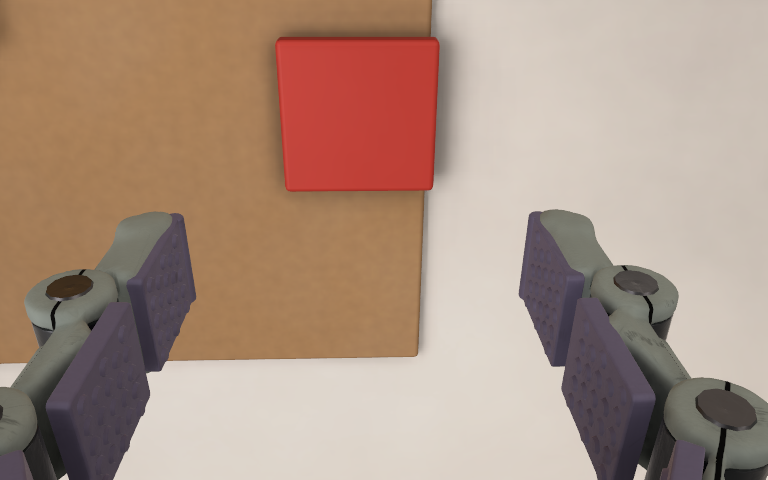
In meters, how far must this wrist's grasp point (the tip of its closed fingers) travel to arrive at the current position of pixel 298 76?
0.11

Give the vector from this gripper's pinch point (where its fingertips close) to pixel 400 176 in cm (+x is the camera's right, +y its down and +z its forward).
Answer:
(1.2, -3.2, 9.9)

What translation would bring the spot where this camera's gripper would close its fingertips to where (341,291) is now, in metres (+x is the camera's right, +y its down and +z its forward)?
(-0.012, 0.012, 0.131)

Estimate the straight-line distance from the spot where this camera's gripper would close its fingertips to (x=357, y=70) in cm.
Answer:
10.4

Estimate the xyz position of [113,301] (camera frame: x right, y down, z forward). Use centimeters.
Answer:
(-4.8, 1.1, 11.6)

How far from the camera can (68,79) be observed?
0.23 m

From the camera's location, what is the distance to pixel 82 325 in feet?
0.35

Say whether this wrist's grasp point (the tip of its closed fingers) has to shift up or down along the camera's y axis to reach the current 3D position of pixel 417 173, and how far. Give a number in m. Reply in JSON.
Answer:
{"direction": "up", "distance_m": 0.034}

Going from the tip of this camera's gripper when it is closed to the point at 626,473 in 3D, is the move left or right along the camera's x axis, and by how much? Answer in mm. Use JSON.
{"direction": "right", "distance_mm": 43}

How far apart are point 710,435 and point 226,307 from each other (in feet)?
0.71

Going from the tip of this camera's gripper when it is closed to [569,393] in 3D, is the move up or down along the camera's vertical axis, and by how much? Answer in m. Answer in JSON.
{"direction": "down", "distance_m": 0.019}

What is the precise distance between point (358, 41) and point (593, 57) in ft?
0.28

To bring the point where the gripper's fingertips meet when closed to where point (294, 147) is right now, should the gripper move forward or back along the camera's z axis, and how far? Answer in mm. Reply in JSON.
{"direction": "forward", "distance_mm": 93}

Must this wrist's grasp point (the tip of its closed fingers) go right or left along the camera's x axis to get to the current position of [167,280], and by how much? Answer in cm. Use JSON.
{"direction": "left", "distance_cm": 3.8}

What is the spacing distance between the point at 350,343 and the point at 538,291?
157 mm

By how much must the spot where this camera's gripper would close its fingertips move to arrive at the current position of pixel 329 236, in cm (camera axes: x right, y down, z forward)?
(-1.6, -1.1, 11.9)

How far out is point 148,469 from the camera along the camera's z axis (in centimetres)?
32.1

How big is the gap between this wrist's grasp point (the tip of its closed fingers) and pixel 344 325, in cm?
14.3

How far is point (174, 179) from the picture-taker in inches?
9.64

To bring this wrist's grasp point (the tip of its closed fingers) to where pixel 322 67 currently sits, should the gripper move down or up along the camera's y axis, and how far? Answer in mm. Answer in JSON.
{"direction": "up", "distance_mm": 67}
